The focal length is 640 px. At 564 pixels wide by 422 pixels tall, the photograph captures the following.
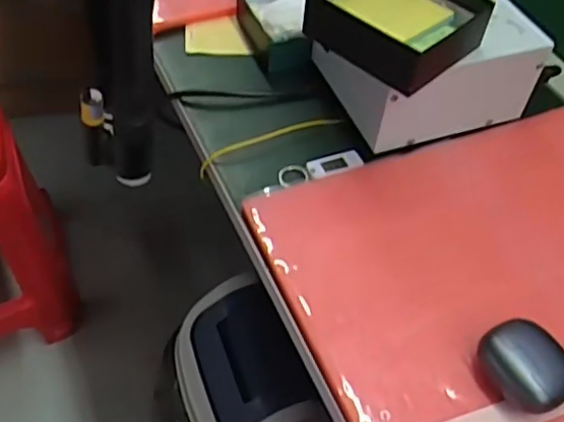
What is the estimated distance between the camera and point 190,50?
0.623m

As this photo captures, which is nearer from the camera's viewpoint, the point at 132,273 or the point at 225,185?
the point at 225,185

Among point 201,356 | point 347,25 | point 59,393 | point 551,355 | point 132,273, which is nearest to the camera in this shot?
point 551,355

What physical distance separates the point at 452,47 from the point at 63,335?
39.64 inches

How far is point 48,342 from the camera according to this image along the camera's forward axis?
48.59 inches

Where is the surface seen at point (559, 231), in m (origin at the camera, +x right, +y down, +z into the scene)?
(0.218, 0.016, 0.502)

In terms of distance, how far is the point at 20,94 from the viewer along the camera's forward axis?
4.566 ft

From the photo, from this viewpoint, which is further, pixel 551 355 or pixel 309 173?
pixel 309 173

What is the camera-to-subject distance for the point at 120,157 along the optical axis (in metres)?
0.503

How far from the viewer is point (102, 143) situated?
1.641 feet

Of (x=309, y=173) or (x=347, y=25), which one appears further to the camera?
(x=309, y=173)

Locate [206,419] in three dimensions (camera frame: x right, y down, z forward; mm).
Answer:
(-96, 266, 822)

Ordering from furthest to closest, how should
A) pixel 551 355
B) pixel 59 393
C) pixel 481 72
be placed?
pixel 59 393, pixel 481 72, pixel 551 355

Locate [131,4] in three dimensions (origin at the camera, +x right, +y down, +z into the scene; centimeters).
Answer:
(-9.8, -13.5, 40.7)

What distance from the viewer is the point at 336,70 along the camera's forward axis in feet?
1.824

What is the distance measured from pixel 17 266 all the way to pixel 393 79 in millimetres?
836

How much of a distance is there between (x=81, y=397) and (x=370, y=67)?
91.7 centimetres

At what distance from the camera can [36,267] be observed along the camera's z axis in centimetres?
111.4

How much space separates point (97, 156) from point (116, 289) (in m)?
0.857

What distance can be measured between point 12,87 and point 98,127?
1024 mm

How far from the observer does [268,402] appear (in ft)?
2.677

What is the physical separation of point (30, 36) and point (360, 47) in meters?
1.126

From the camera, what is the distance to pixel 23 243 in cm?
105.1
